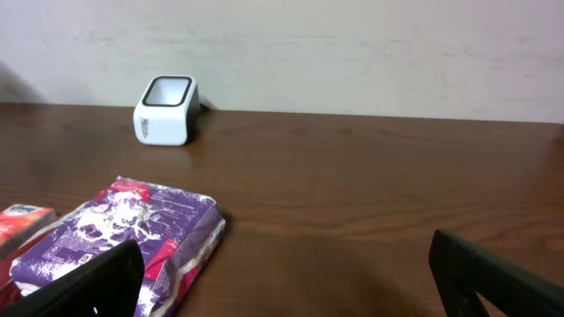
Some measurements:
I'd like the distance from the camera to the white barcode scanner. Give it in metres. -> It's roughly 0.461m from the lens.
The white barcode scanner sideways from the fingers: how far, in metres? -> 0.183m to the left, more or less.
